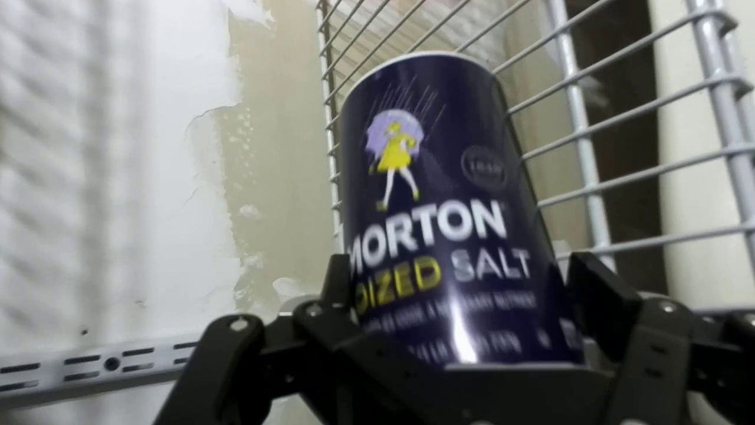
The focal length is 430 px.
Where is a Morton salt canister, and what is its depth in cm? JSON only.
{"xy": [457, 284], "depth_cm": 13.1}
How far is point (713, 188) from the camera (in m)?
0.29
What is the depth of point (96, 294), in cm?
29.6
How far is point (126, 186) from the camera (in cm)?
32.4
